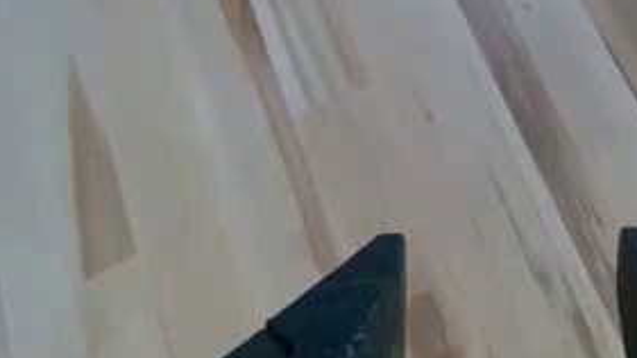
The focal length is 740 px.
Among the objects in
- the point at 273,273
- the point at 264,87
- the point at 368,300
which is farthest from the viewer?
the point at 264,87

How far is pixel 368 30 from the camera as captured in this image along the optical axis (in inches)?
12.61

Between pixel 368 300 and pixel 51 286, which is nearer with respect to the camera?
pixel 368 300

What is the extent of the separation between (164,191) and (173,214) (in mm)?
13

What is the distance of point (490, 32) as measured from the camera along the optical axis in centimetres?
29.1

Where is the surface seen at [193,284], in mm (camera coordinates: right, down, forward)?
(-53, 46, 339)

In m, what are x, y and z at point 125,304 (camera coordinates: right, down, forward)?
(-0.085, 0.056, 0.354)

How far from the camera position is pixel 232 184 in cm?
33.9

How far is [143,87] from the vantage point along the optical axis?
0.38m

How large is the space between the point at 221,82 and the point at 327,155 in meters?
0.07

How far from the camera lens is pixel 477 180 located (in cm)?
28.3

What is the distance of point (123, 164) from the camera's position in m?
0.37

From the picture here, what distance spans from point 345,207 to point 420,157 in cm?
3.8

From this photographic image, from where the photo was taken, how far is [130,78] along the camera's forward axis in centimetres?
38.2

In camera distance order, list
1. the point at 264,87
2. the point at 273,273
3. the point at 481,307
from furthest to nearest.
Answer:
the point at 264,87 → the point at 273,273 → the point at 481,307

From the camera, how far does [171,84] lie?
369mm

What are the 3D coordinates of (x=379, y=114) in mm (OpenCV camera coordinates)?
(26, -27, 310)

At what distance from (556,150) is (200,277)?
6.48 inches

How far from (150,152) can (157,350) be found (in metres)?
0.09

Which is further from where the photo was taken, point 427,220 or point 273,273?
point 273,273

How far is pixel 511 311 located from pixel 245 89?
159mm

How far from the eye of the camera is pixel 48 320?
37.5 cm

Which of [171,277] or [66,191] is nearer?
[171,277]
